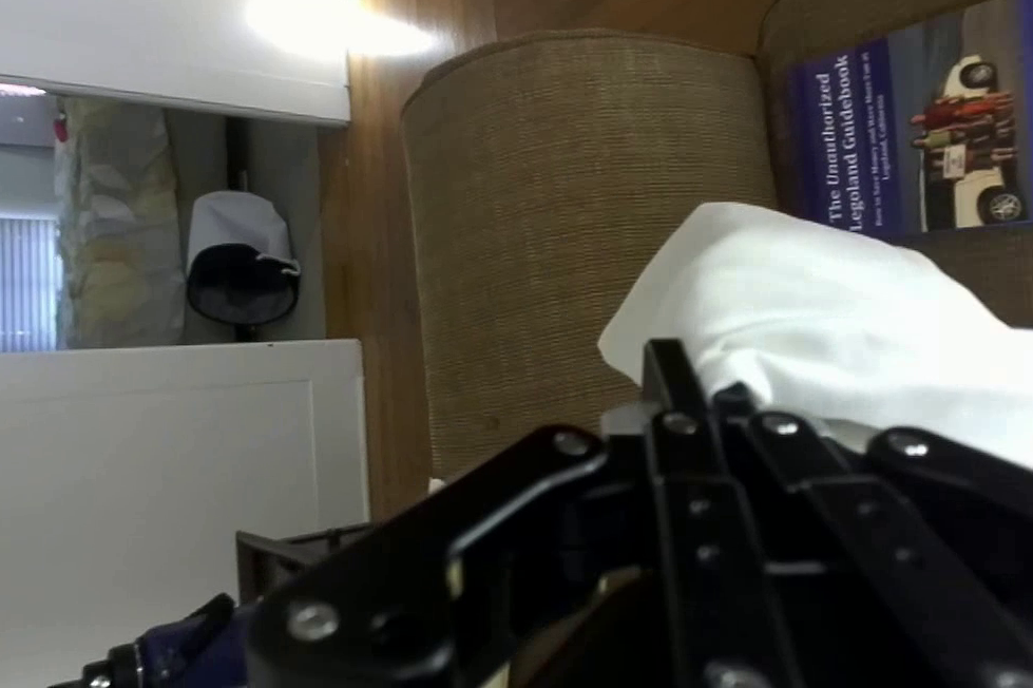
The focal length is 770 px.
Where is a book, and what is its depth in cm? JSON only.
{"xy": [962, 125], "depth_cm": 56.2}
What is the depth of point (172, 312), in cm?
324.5
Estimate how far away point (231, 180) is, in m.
3.540
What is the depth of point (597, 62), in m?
0.639
